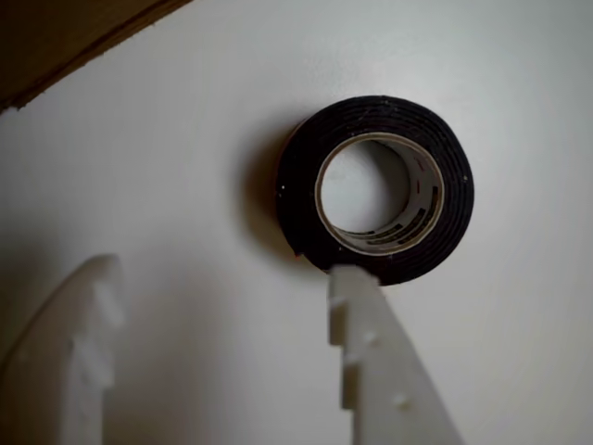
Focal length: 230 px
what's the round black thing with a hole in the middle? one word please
tape

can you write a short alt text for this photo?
a roll of black tape lies on a white surface in front of a pale gripper's jaws.

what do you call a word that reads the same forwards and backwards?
a palindrome

How far away does the roll at <375, 190> sit from the point where this was shot in mm?
182

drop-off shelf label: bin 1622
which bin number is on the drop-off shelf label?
the drop-off shelf label says bin 1622.

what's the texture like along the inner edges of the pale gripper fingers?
jagged, tooth-like ridges

